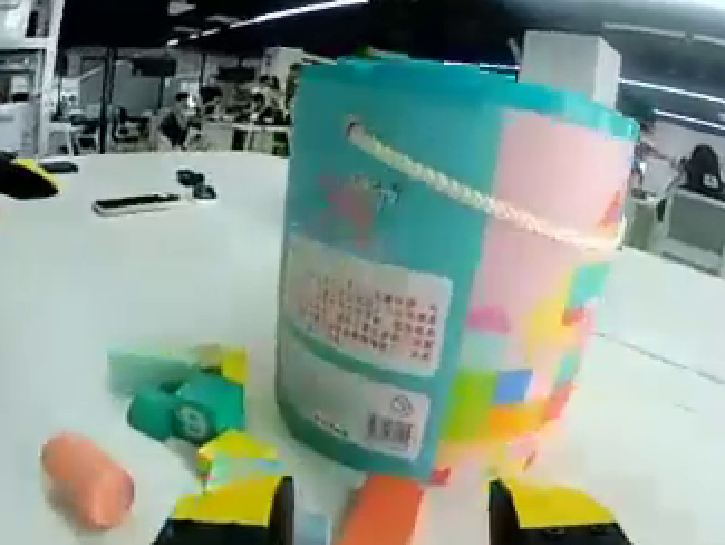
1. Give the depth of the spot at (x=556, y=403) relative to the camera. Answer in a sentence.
The camera is separated from the spot at (x=556, y=403) by 23.3cm.
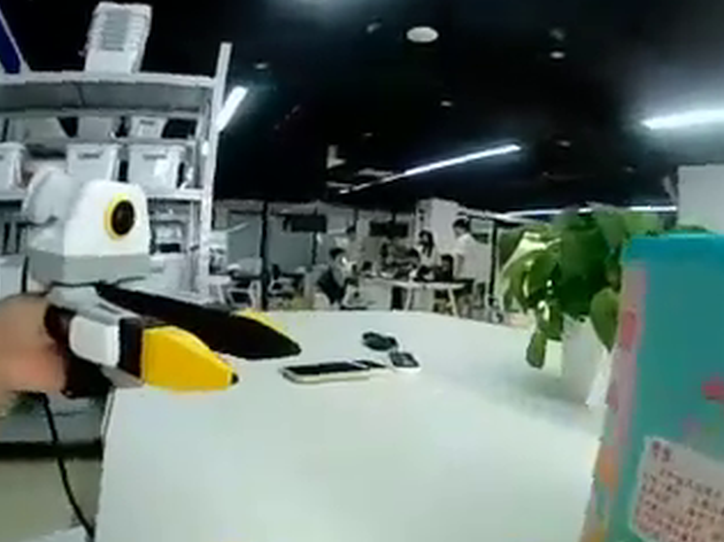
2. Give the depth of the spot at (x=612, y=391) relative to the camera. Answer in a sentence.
The camera is separated from the spot at (x=612, y=391) by 23.0cm.
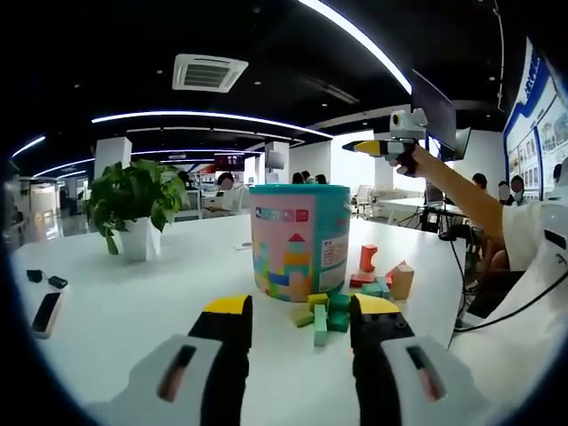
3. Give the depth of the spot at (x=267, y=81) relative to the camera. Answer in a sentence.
The camera is separated from the spot at (x=267, y=81) by 283.3cm.
